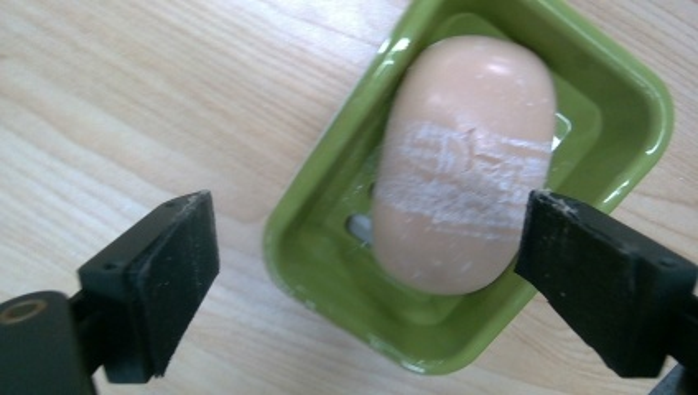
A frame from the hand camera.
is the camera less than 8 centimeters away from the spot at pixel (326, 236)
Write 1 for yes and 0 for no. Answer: 0
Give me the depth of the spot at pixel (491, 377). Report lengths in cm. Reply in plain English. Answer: I'd estimate 17.2 centimeters.
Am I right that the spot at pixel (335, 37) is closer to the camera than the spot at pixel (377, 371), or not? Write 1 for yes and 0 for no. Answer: 1
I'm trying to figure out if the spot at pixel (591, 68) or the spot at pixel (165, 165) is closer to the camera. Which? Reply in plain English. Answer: The spot at pixel (591, 68), I think.
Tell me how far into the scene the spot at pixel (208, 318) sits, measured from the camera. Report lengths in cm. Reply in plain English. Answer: Roughly 17.5 centimeters from the viewpoint.
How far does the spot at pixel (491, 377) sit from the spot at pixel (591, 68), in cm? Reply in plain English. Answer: They're about 14.1 centimeters apart.
